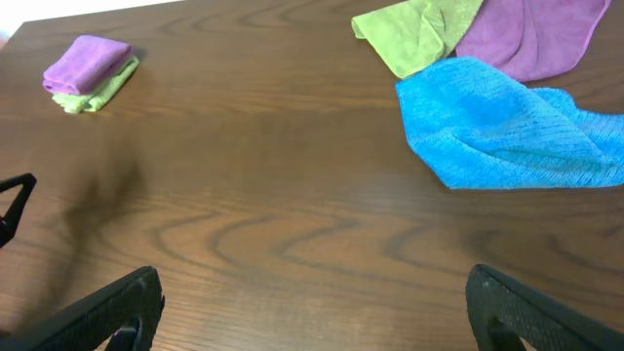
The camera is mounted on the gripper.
How far ahead of the fingertips is the blue cloth at (503, 136), measured along the gripper's pointing direction? Reply in plain English.

Moving straight along its axis, the tool tip reaches the level of the blue cloth at (503, 136) after 28.6 cm.

L/R offset to the blue cloth at (503, 136) from the tips? Reply in plain English.

The side-to-side move that centers the gripper on the blue cloth at (503, 136) is 22.7 cm right.

